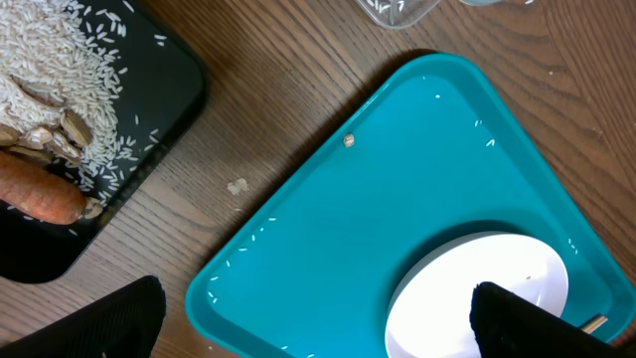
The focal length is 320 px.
Input: the move, not forward, that aims the claw at the black tray @ column 164, row 94?
A) left by 10.1 centimetres, up by 2.9 centimetres
B) right by 10.1 centimetres, up by 2.9 centimetres
C) left by 10.1 centimetres, down by 2.9 centimetres
D) right by 10.1 centimetres, down by 2.9 centimetres
Output: A) left by 10.1 centimetres, up by 2.9 centimetres
Input: Where's the teal tray @ column 442, row 175 relative to the claw, left or right?
A) left
B) right
Output: B) right
Input: Determine the left-right offset of the white plate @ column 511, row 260 from the fingertips.
A) left by 18.7 centimetres
B) right by 18.7 centimetres
Output: B) right by 18.7 centimetres
Input: if the hand moves 10 centimetres straight ahead, does it still fall short of the white plate
A) Yes
B) No
Output: A) Yes
